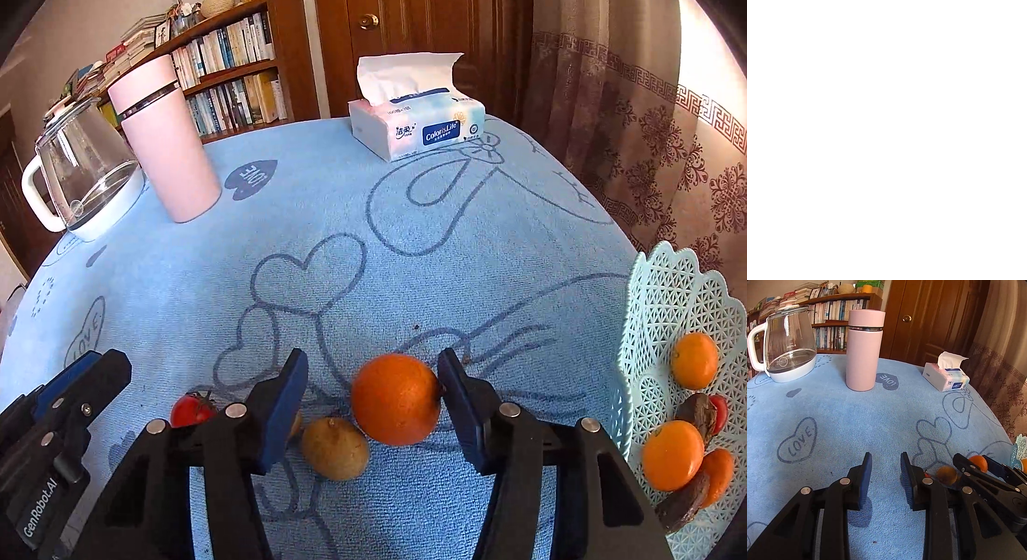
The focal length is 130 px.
How far do you reckon the tissue box at (946, 377) is from the brown fruit at (946, 475)? Report lengths in cm. Answer in JSON.
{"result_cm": 24.8}
What depth does the camera see the pink flask at (863, 350) at? Report lengths in cm. Answer in JSON.
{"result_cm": 20.5}
i need the depth for the brown fruit at (946, 475)
Report lengths in cm. Answer in JSON.
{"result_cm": 14.5}
is the surface at (973, 444) nearer to camera compared to the tissue box at (946, 377)
Answer in JSON.
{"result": true}
Where along the depth axis is the surface at (835, 401), counting from the camera? Report lengths in cm. Answer in JSON.
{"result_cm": 22.5}
